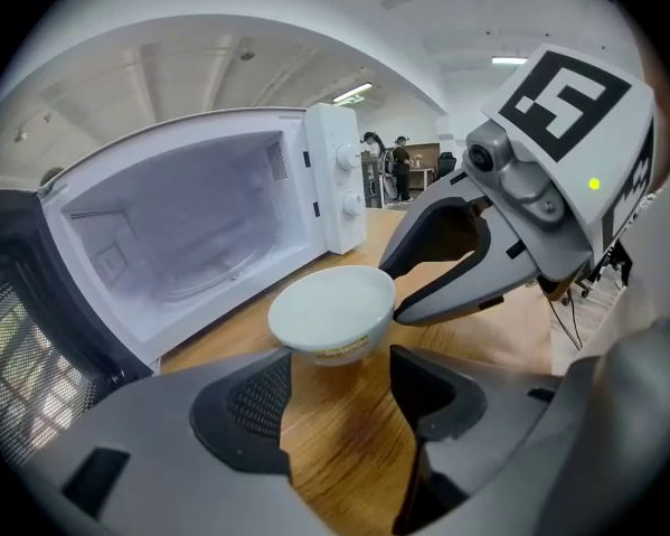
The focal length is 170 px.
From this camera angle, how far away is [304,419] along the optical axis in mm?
110

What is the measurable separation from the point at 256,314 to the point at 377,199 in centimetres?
191.4

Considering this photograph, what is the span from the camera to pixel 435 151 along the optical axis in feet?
11.052

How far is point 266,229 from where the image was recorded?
37.2 cm

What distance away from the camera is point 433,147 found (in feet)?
10.970

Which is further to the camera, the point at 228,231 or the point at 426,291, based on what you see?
the point at 228,231

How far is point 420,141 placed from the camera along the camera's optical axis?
3.460 m

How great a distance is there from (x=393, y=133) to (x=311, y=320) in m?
5.356

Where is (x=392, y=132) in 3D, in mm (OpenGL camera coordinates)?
(1509, 3670, -3688)

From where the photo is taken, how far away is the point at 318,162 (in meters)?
0.228

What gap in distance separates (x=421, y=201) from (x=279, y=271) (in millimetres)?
213

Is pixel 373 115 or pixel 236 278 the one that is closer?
pixel 236 278

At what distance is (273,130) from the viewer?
0.586ft

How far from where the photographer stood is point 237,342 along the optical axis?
0.603 ft

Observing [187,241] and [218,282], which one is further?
[187,241]

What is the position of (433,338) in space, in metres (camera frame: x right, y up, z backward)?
(0.101, -0.073, -0.151)

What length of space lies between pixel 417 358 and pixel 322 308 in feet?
0.222

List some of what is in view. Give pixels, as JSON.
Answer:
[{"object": "glass turntable", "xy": [197, 279]}]
